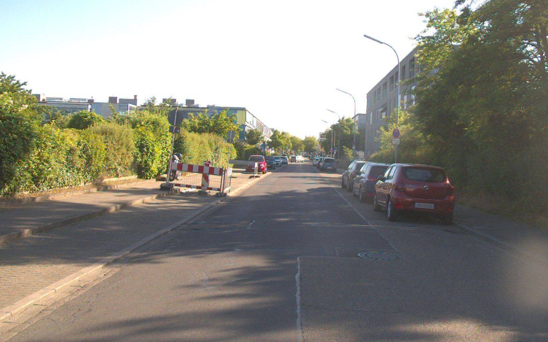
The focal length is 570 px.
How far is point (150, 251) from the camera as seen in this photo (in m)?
9.63

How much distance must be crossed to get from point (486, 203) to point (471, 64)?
4.26m

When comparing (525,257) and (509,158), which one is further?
(509,158)

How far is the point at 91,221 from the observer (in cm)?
1265

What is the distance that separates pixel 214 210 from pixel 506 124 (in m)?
9.93

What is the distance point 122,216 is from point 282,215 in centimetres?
424

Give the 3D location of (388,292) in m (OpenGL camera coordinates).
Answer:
(1.35, -1.36, -6.65)

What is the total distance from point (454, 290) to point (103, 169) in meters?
15.8

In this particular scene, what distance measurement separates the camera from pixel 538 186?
14251 millimetres

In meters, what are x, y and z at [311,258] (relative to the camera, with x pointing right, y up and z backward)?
(0.57, -1.28, -8.73)

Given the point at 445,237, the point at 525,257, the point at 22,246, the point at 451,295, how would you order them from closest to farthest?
1. the point at 451,295
2. the point at 22,246
3. the point at 525,257
4. the point at 445,237

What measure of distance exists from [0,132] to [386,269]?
354 inches

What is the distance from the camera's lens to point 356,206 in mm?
18915

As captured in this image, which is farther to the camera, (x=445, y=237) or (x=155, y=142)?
(x=155, y=142)

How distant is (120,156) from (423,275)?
52.9ft

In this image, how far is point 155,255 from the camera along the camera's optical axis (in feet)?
30.0

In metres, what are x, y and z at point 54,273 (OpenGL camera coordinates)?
(-2.87, -1.27, -7.55)

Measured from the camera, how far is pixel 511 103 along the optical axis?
14.2 m

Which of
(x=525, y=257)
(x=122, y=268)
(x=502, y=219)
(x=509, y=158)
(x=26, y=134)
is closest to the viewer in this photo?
(x=122, y=268)

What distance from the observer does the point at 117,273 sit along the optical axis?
26.0ft

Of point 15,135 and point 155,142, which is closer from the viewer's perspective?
point 15,135

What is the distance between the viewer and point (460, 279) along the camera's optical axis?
7644mm

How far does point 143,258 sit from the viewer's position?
8936 millimetres
